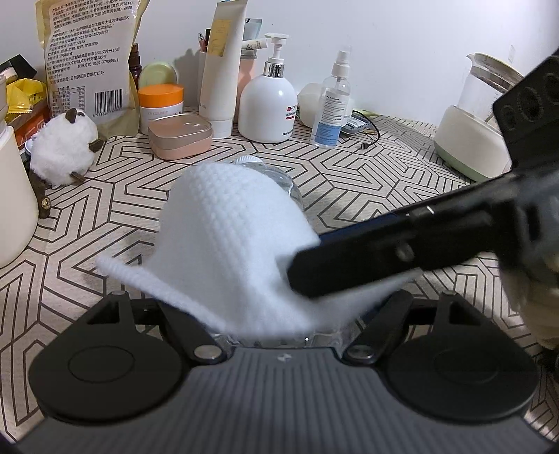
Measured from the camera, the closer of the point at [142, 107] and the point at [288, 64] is the point at [142, 107].
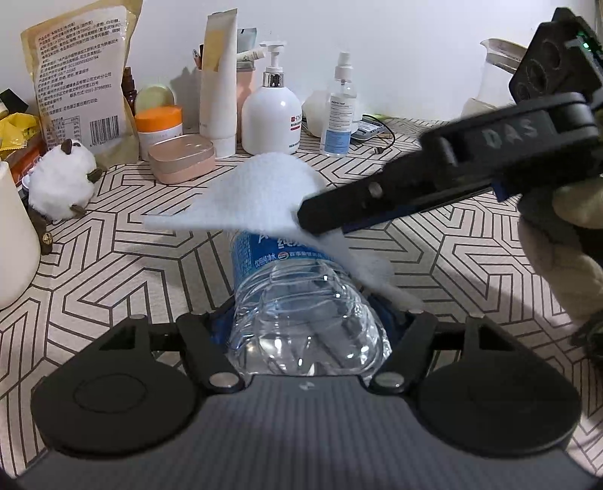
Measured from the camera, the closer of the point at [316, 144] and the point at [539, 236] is the point at [539, 236].
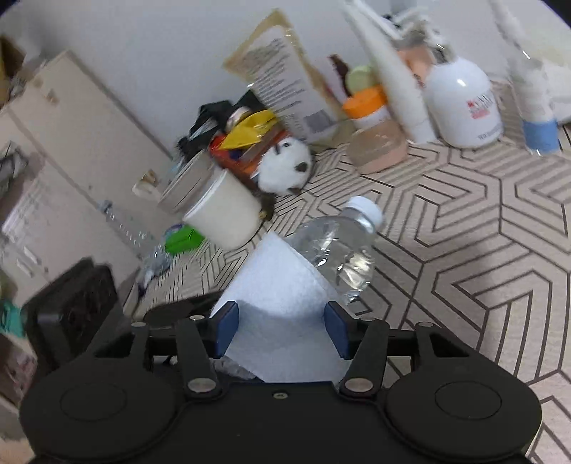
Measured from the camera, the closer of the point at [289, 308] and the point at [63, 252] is the point at [289, 308].
